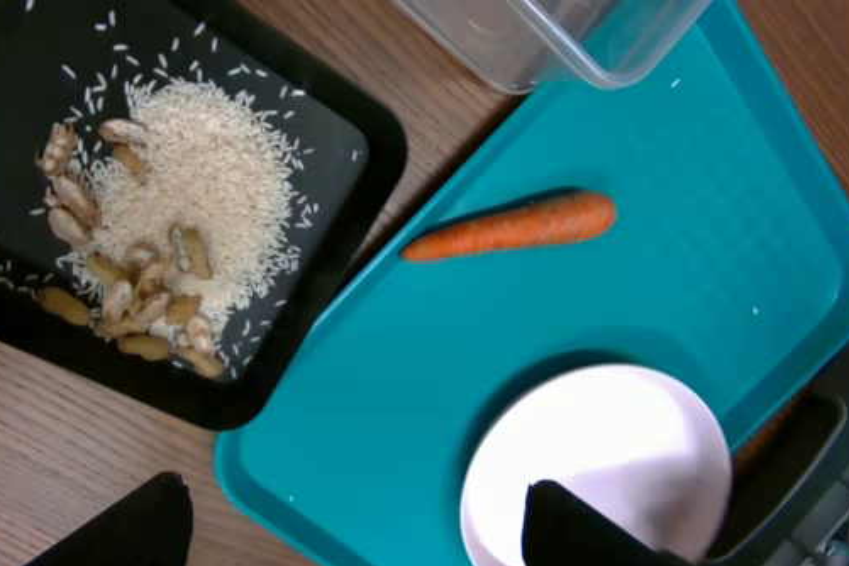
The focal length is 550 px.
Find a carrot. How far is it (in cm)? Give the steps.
Pixel: (566, 219)
Edges: (403, 258), (614, 208)
Size in the image = sqrt((614 - 403)**2 + (258 - 208)**2) = 217 px
Real size ~ 12.5 cm
Distance from the camera = focal length * real size / size in the image = 550 * 12.5 / 217 = 31.7 cm
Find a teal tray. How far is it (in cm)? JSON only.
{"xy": [721, 294], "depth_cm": 37.7}
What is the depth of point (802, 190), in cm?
36.4
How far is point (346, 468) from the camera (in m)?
0.353
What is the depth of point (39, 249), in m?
0.279
